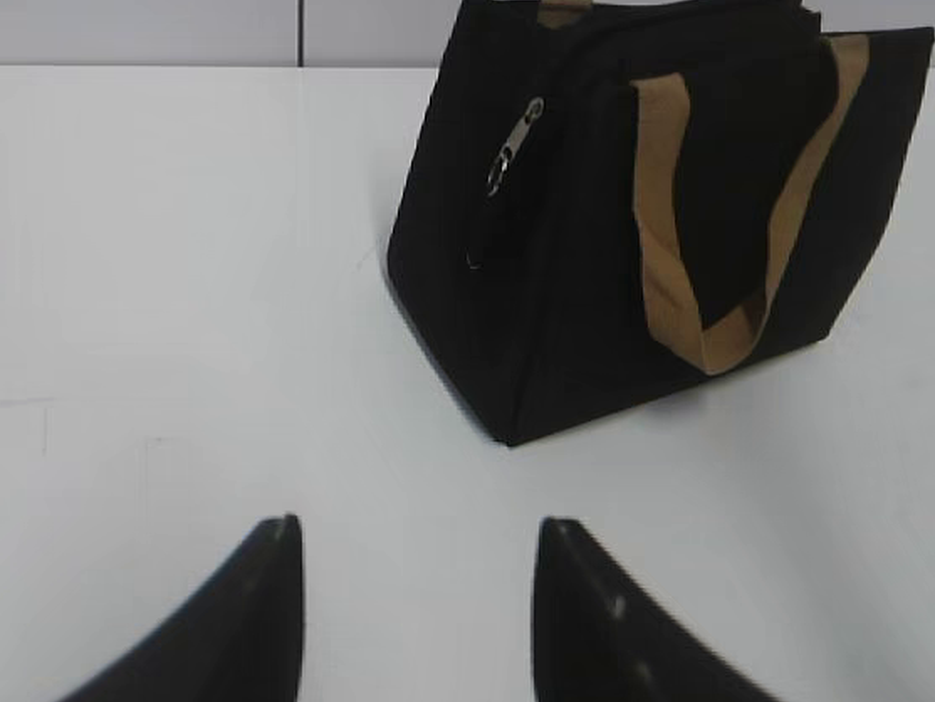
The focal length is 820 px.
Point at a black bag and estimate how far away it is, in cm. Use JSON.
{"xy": [605, 230], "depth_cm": 33.9}
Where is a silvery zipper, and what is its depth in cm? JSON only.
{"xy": [516, 146], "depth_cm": 34.6}
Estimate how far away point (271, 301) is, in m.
0.489
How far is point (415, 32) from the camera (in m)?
0.638
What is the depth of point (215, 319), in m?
0.476
